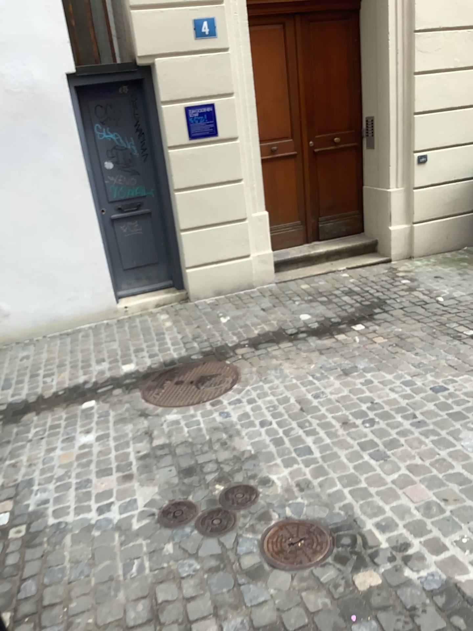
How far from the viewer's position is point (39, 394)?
154 inches

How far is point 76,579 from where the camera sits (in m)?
2.11

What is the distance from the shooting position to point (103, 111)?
186 inches

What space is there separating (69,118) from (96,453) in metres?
2.89

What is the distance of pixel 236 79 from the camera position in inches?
192

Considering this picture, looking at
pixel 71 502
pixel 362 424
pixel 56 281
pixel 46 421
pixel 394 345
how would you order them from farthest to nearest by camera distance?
pixel 56 281 > pixel 394 345 > pixel 46 421 > pixel 362 424 > pixel 71 502

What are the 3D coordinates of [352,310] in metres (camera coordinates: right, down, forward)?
(1.02, 0.02, 4.60)

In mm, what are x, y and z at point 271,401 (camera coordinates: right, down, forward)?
(222, 582, 3303)

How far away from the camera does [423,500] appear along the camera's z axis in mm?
2240

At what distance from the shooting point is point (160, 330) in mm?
4707

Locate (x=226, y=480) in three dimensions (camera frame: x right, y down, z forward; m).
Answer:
(-0.04, 0.84, 2.59)

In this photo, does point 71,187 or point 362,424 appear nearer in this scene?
point 362,424

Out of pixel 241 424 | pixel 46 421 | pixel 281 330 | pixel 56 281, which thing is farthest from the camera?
pixel 56 281

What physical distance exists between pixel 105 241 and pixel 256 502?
10.6 feet

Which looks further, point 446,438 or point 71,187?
point 71,187

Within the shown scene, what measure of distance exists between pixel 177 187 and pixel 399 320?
2.30 meters

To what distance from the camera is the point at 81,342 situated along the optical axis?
15.3ft

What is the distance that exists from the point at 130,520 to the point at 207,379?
146 centimetres

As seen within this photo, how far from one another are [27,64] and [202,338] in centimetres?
262

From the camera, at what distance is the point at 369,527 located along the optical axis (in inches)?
84.4

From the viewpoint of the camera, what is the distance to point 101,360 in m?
4.31

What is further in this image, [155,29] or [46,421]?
[155,29]

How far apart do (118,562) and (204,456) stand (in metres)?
0.77
